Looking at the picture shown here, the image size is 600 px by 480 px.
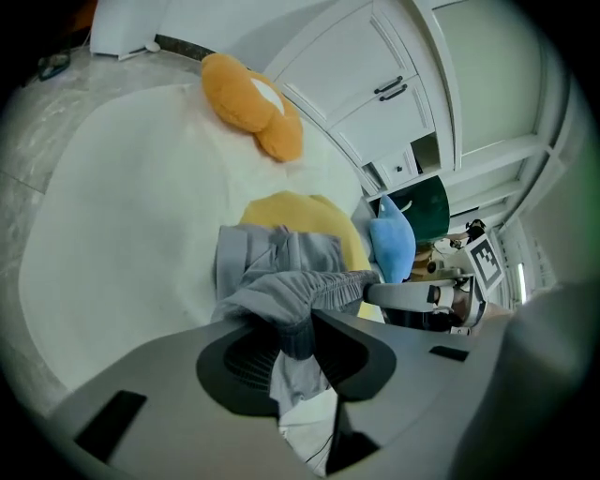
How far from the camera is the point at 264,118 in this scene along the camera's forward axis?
18.4 centimetres

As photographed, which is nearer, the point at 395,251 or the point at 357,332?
the point at 357,332

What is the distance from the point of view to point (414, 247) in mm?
431

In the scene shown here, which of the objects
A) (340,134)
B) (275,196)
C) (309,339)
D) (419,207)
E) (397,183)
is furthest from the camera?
(419,207)

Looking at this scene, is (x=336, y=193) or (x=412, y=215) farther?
(x=412, y=215)

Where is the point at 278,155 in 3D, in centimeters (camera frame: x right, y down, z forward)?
(-3.5, -16.3, 24.0)

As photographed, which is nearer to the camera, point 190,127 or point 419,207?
point 190,127

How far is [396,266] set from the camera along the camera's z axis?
392mm

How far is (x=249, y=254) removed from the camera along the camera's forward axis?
0.487 feet

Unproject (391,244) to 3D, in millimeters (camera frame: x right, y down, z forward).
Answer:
(295, 7, 396)

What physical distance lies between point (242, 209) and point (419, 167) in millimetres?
1052

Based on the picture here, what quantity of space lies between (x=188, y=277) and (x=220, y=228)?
0.06m

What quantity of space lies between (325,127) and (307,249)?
1.941 feet

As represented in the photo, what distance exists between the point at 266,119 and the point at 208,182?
148mm

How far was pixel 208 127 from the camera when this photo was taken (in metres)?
0.16

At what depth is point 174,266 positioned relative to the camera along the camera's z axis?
3.70 inches

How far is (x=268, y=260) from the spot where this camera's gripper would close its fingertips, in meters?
0.07

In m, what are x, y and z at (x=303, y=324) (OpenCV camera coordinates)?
(0.004, 0.058, 0.090)

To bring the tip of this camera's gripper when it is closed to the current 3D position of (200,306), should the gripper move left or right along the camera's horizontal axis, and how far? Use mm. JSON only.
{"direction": "left", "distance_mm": 92}

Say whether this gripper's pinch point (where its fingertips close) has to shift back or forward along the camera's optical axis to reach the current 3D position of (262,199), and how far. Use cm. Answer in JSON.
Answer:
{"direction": "forward", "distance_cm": 10.7}

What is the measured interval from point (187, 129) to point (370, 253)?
1.753 feet

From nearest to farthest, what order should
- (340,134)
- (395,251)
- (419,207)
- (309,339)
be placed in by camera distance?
(309,339) → (395,251) → (340,134) → (419,207)

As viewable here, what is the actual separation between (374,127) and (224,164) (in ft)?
2.07

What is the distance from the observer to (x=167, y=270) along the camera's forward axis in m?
0.09

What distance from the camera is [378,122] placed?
42.7 cm

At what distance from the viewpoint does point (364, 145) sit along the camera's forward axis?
54.9cm

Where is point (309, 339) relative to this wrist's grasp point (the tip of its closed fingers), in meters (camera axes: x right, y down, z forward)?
(0.001, 0.019, -0.018)
